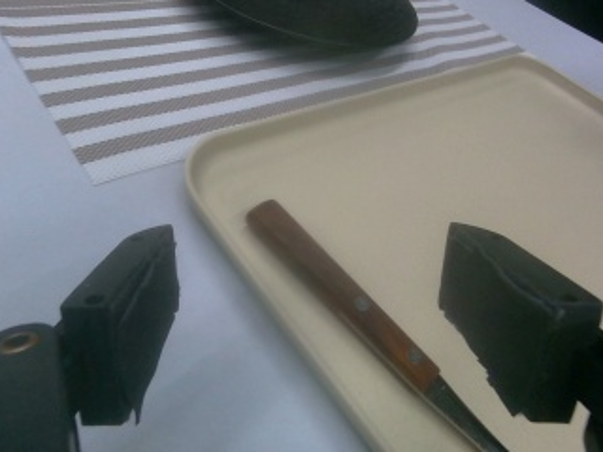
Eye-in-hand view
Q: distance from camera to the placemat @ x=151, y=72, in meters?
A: 0.245 m or so.
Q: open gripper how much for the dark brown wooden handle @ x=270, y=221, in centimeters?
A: About 1.5 cm, judging by the image.
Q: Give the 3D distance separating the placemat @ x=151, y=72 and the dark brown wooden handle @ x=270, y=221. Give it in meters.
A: About 0.133 m apart.
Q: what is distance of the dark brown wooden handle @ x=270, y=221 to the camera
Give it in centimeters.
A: It's about 17.8 cm away.
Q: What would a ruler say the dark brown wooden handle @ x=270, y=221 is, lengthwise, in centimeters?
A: Roughly 9.7 cm.
